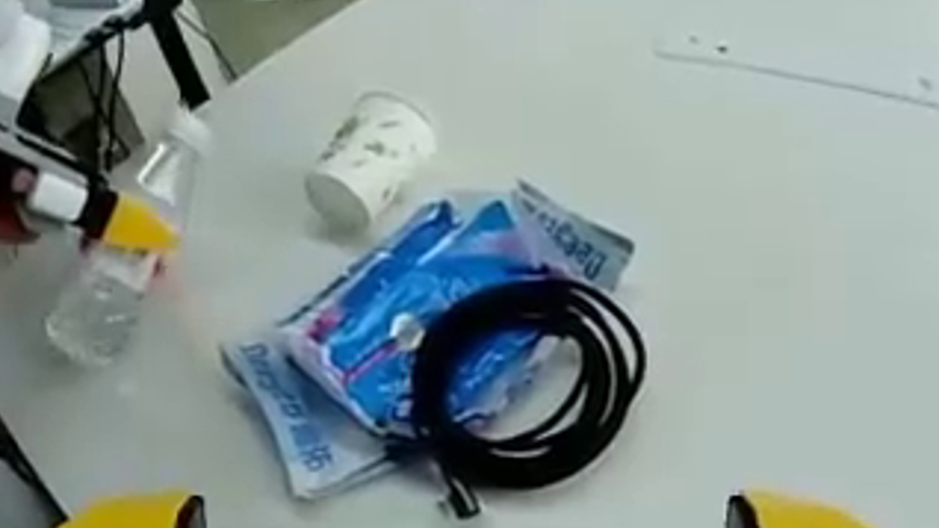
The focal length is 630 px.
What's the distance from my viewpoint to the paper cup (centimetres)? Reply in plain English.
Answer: 41.1 centimeters from the camera.
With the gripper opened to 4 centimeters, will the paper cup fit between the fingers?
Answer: Nope.
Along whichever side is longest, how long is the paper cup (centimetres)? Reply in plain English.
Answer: close to 9.7 centimeters
